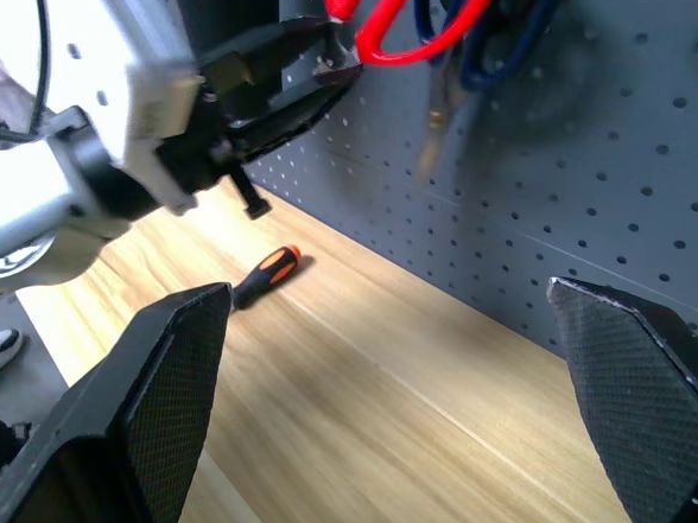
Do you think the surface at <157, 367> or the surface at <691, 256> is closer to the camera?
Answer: surface at <157, 367>
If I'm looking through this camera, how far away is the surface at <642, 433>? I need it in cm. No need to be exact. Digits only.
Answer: 7
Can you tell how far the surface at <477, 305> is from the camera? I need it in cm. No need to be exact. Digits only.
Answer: 44
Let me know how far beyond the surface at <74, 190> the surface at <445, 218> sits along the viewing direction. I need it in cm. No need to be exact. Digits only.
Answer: 21
